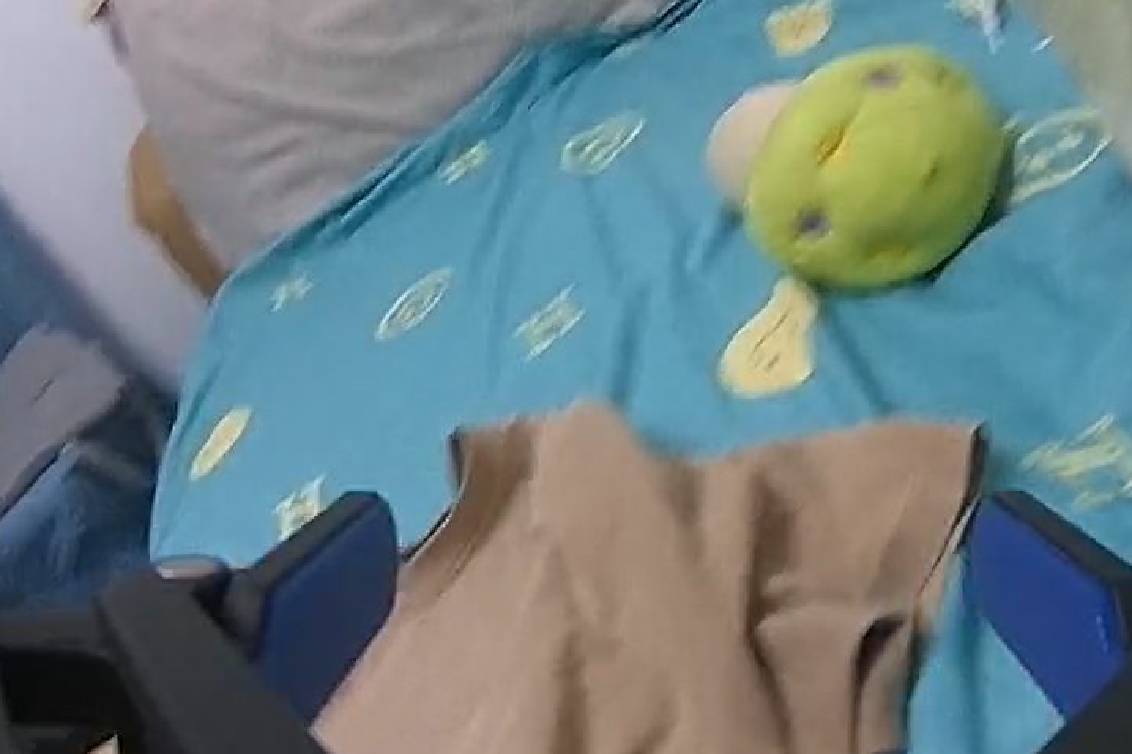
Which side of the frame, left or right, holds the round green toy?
right

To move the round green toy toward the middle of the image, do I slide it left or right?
left

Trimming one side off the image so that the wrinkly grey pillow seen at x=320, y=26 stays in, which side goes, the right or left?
right

